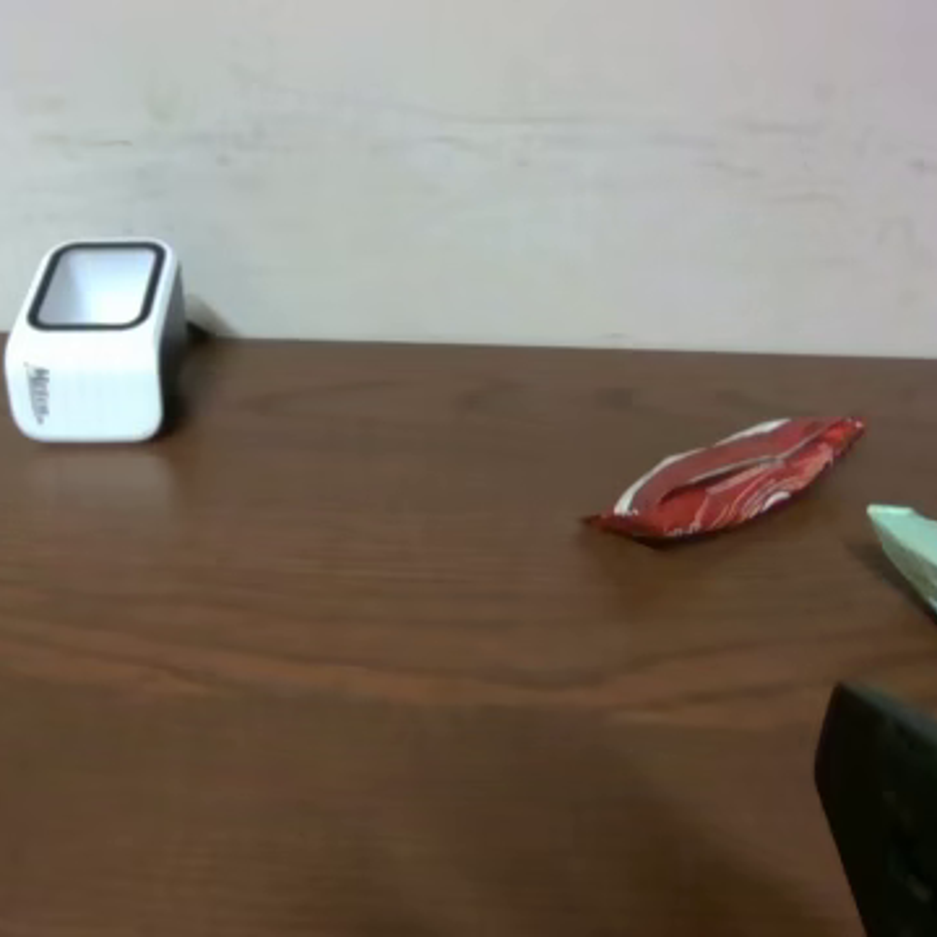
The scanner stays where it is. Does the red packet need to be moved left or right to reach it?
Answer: Left
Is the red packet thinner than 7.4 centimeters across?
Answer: Yes
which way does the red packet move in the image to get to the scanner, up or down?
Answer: Up
